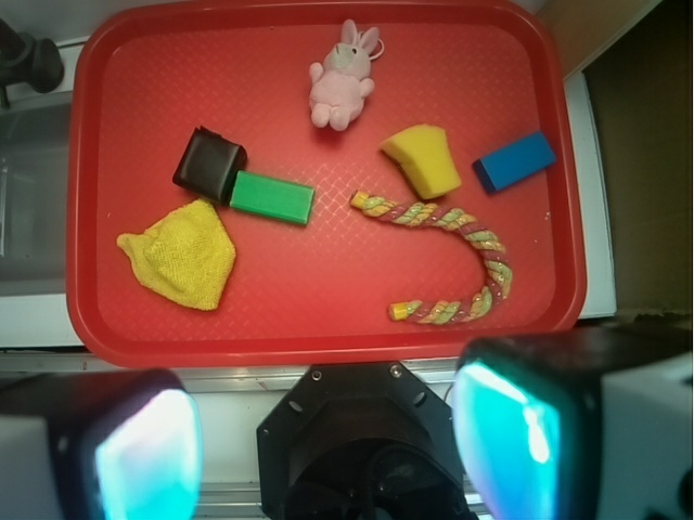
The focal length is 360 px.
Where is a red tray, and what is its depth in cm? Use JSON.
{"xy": [324, 324], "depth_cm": 27.7}
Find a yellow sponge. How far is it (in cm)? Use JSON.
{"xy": [424, 160], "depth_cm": 25.9}
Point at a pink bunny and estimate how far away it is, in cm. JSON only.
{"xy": [343, 77], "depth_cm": 26.1}
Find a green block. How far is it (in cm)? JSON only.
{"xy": [271, 199], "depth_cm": 26.9}
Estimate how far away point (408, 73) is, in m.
0.29
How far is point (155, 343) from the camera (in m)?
0.27
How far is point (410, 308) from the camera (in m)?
0.27
